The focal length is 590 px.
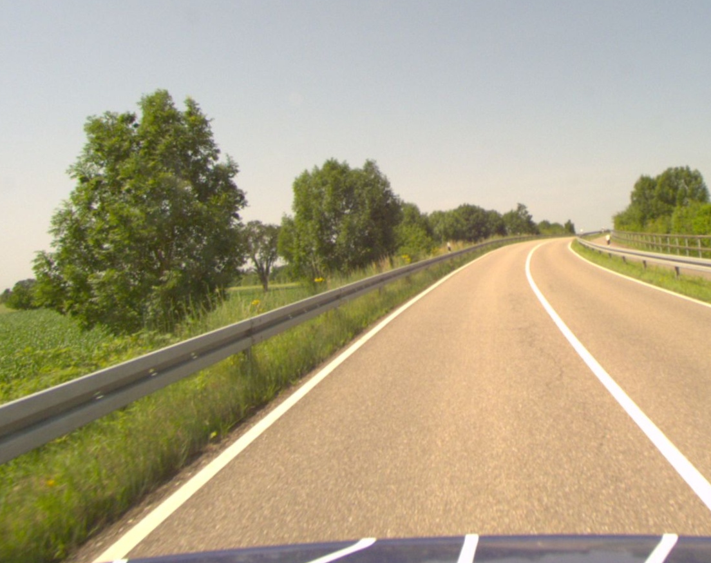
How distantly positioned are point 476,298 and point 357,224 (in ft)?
40.1

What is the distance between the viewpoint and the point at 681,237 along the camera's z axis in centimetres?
2986

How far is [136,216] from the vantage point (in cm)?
1231

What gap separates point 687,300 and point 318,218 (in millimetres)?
18044

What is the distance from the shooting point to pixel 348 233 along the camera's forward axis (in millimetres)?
26632

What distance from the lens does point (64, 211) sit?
45.4ft

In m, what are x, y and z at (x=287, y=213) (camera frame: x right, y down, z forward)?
(-2.98, -3.26, 28.88)

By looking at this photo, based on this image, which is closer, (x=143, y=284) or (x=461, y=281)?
(x=143, y=284)

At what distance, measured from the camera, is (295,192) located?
29104mm

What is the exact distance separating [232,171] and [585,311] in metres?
8.58

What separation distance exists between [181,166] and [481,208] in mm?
63440

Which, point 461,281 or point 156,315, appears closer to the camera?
point 156,315

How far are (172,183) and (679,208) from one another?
92.8 feet

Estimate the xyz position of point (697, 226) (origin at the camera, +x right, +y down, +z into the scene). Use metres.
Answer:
(17.00, -2.65, 26.37)

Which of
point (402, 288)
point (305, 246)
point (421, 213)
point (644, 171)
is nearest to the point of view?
point (402, 288)

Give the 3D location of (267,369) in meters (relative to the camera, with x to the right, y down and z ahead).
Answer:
(-0.99, 1.06, 7.61)

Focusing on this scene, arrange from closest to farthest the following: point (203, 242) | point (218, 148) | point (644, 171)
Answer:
point (203, 242), point (218, 148), point (644, 171)

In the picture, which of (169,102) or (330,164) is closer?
(169,102)

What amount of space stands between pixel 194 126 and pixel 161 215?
2.24m

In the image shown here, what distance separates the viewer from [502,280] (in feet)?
61.2

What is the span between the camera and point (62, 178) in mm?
13652

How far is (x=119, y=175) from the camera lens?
1243 centimetres

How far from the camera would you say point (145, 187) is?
1255 cm
